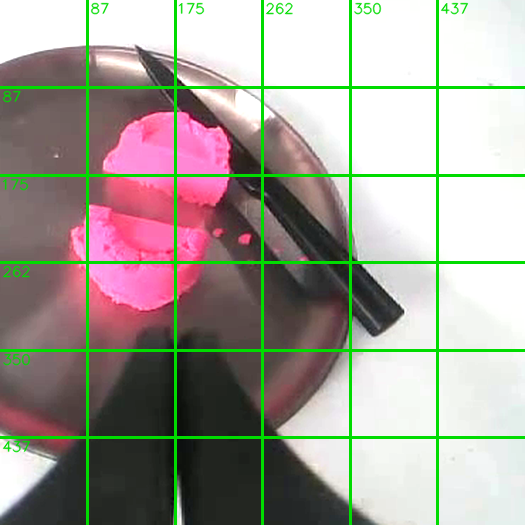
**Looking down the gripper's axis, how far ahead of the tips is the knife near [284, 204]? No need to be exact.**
11 inches

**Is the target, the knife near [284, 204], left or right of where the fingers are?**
right

